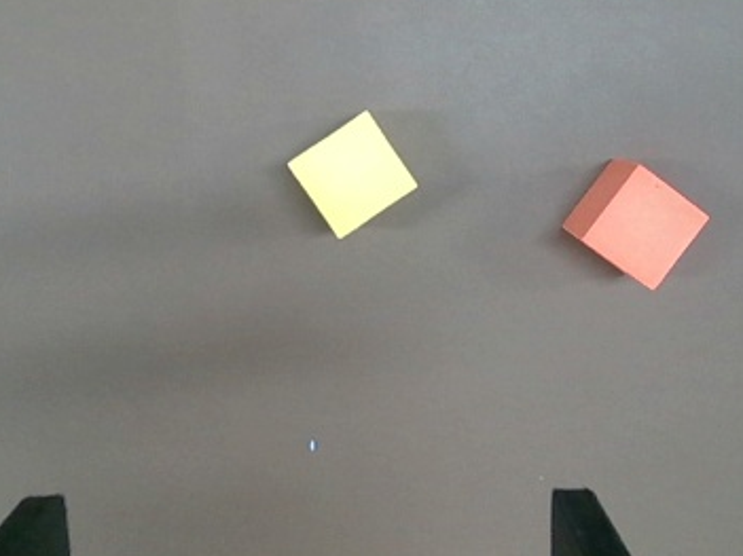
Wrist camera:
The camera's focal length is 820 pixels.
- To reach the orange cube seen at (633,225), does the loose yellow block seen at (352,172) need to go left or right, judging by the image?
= right
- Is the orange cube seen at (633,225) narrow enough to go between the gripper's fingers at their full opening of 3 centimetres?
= nope
